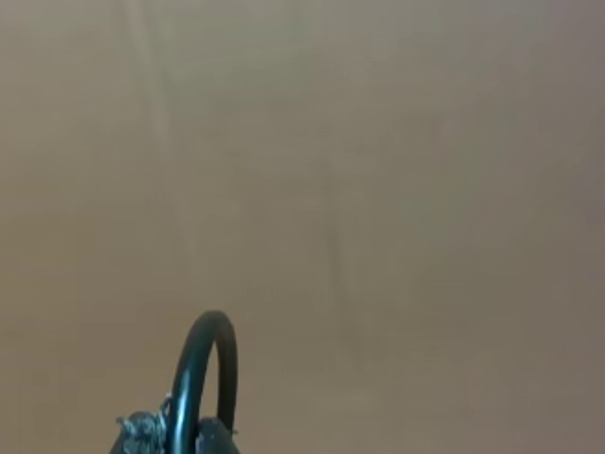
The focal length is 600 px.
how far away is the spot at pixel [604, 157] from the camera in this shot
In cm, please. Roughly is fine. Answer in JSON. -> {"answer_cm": 52}
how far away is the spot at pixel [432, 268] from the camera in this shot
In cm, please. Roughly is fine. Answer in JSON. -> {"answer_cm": 57}
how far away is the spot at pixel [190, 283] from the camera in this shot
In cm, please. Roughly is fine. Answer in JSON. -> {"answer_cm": 60}
